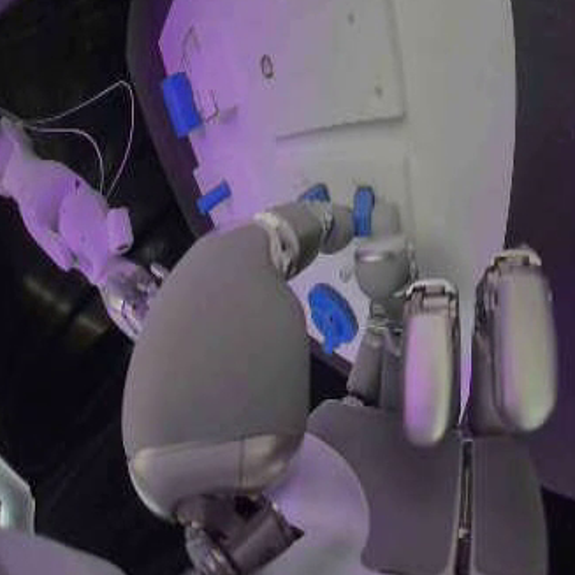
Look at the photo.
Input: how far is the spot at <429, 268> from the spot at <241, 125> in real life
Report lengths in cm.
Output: around 18.9 cm
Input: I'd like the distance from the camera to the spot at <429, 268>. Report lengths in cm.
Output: around 13.0 cm
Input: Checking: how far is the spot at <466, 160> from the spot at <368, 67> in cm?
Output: around 5.9 cm
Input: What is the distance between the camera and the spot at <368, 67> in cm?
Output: around 8.9 cm
